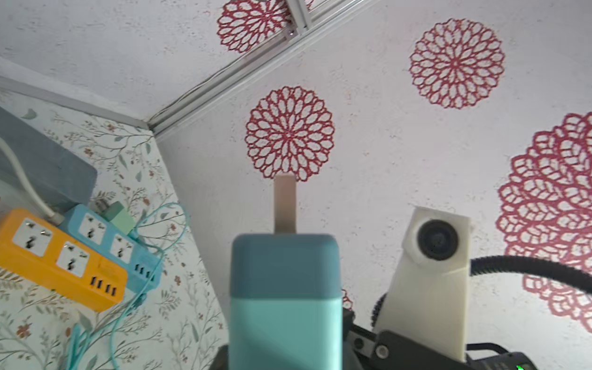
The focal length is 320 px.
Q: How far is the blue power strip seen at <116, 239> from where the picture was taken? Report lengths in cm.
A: about 44.5 cm
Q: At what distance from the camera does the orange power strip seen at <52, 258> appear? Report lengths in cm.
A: about 34.9 cm
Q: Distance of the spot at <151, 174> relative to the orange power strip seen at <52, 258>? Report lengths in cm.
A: about 29.3 cm
